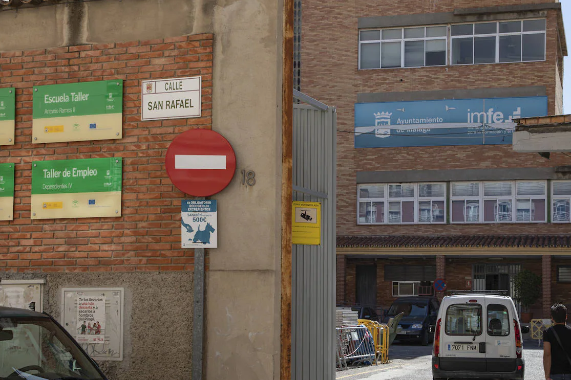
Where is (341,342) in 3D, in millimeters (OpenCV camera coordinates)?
(1535, 4174, 21497)

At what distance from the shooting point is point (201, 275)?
7827 millimetres

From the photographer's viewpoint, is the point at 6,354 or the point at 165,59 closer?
the point at 6,354

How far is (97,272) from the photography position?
828 centimetres

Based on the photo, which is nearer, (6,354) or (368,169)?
(6,354)

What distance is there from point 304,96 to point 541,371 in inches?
562

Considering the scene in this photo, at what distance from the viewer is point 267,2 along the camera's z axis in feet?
26.2

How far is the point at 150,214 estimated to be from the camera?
818cm

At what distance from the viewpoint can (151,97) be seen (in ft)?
27.2

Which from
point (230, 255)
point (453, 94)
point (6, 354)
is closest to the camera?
point (6, 354)

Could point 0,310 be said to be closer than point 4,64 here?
Yes

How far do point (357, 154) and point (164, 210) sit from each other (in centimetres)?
3412

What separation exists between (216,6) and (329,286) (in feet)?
11.1

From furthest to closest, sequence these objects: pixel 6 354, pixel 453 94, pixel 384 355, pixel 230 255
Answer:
pixel 453 94, pixel 384 355, pixel 230 255, pixel 6 354

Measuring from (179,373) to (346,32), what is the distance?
36508 mm

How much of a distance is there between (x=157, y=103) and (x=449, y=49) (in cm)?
3470

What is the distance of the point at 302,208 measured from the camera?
8516 mm

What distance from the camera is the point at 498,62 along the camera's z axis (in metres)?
40.3

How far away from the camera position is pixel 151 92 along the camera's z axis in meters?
8.29

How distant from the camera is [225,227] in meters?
7.88

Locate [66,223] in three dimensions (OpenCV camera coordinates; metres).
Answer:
(-2.35, 0.36, 8.46)

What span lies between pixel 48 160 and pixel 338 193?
33.7 meters

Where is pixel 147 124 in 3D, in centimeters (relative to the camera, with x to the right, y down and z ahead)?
(-145, -69, 829)
